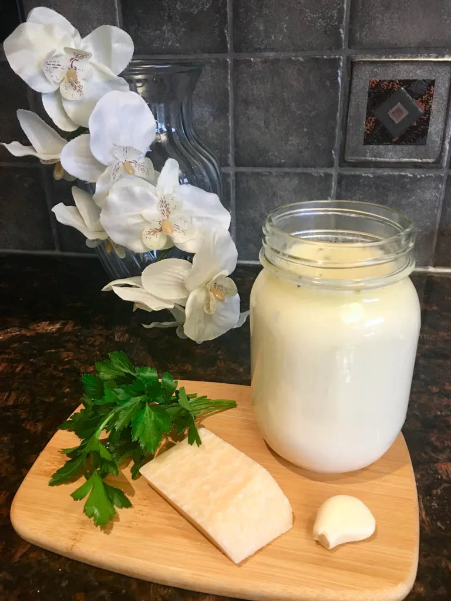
For the glass mason jar at (332, 332), the width is 7.7 cm.
Of the peeled garlic clove at (343, 522) and the glass vase, the one with the larger depth is the glass vase.
A straight line from the wedge of parmesan cheese at (221, 494) to the peeled garlic clove at (343, 522) would be 5.7 cm long.
Tip to tip, the glass mason jar at (332, 332) measures about 12.5 cm.
